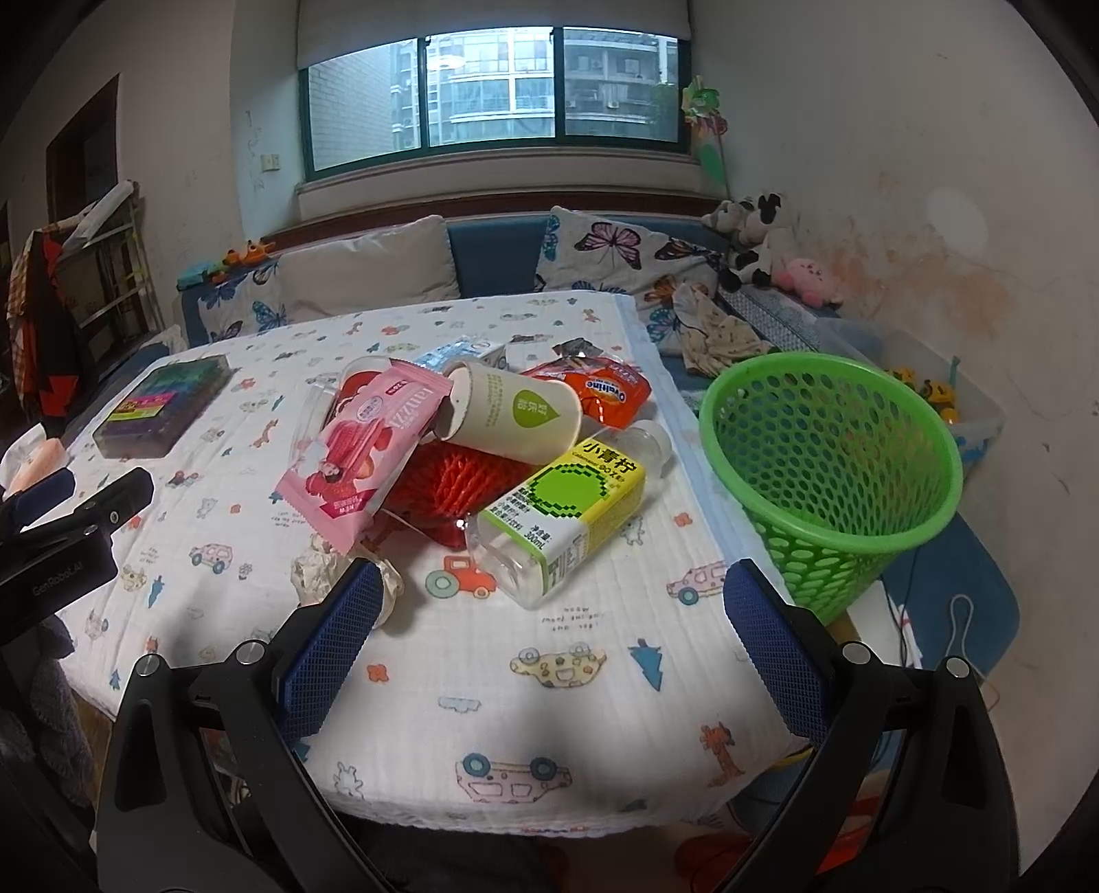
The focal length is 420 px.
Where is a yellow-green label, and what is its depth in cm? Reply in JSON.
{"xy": [567, 509], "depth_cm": 24.0}
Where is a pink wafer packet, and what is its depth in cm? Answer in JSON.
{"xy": [365, 454], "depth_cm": 23.6}
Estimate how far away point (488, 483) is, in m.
0.29
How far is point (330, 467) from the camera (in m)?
0.23
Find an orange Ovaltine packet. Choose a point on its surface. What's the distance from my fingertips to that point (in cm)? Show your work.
Where the fingertips would meet: pixel (555, 560), depth ≈ 12.9 cm
Orange Ovaltine packet: pixel (608, 392), depth ≈ 33.5 cm
Forward = object depth − fingertip depth = 33.5 − 12.9 = 20.6 cm
Right of the fingertips ≈ 4.4 cm
Down from the fingertips ≈ -7.7 cm
Distance = √(forward² + right² + down²) = √(20.6² + 4.4² + (-7.7)²) = 22.4 cm
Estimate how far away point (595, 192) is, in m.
1.45
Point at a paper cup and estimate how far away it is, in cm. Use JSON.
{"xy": [512, 413], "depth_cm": 26.1}
